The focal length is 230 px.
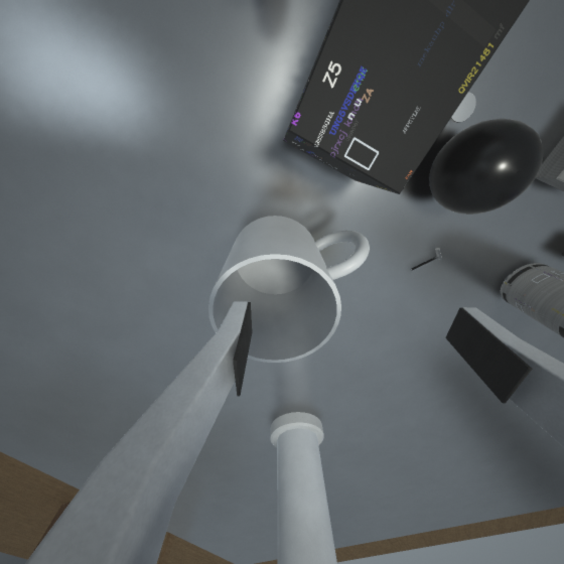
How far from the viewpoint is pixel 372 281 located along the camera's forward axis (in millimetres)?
266

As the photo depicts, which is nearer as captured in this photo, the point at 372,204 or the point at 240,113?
the point at 240,113

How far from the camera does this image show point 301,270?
0.252m

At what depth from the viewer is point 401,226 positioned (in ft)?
0.774

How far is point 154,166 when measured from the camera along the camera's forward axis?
0.204m

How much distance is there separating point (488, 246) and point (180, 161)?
1.058ft

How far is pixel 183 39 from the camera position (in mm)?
166

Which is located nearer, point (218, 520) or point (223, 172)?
point (223, 172)

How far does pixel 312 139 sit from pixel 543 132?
0.230 metres

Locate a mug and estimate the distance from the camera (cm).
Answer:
[284,286], 26.1 cm

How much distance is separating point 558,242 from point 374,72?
0.969ft

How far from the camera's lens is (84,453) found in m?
0.424

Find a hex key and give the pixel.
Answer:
(429, 261)

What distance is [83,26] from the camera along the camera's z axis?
6.36 inches

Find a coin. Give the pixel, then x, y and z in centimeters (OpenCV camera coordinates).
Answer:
(464, 109), at (14.9, -14.1, 18.9)

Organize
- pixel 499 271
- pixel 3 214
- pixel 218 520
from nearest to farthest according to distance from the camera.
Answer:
pixel 3 214
pixel 499 271
pixel 218 520

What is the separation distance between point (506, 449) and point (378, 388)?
13.99 inches

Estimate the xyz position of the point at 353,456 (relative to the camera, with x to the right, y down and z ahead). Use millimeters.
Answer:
(140, 345, 456)

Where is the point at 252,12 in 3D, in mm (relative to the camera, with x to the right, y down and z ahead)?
(-21, -187, 160)

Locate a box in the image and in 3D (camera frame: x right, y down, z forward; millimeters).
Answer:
[394, 82], at (54, -97, 112)

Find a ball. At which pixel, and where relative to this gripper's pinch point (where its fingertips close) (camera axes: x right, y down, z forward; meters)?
(485, 166), offset (0.107, -0.095, 0.054)

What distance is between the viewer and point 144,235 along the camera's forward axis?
0.765 ft
